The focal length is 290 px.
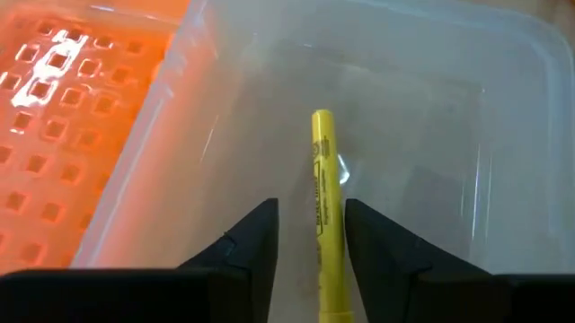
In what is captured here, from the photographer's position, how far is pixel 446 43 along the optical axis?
5.77 inches

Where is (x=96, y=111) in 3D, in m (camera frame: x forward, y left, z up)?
(0.137, 0.092, 0.025)

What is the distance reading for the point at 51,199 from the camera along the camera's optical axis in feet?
0.41

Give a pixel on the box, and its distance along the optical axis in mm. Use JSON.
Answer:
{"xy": [422, 107], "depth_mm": 136}

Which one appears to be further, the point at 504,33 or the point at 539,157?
the point at 504,33

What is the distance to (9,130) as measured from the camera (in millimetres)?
135

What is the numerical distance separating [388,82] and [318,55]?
0.04 m

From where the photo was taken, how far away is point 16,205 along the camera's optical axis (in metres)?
0.12

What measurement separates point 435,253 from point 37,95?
0.593 feet

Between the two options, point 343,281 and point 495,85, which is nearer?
point 343,281

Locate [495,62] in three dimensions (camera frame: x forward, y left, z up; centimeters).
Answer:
(14.2, -10.2, 5.0)

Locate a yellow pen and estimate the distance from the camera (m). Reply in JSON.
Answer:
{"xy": [325, 194], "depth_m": 0.107}

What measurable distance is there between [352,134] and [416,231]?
0.163ft

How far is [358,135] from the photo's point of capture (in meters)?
0.13

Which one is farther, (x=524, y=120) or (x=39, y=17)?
(x=39, y=17)

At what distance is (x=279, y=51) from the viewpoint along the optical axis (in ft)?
0.48

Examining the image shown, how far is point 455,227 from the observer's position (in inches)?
4.66

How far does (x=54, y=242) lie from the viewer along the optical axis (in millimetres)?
119
